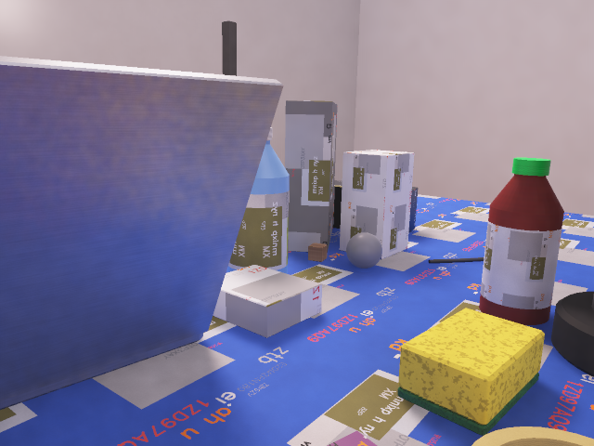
**Question:** If I'm looking through this camera, how far away is the cube near [317, 252]? (Unit: inches) Just the number.
**Answer:** 24

**Question:** Give me the range from the camera to the box near [266, 300]. (Unit: inches) Just the number.
**Answer:** 16

**Question:** Estimate the camera's range to the sponge near [471, 368]. (Unit: inches) Just the number.
**Answer:** 11

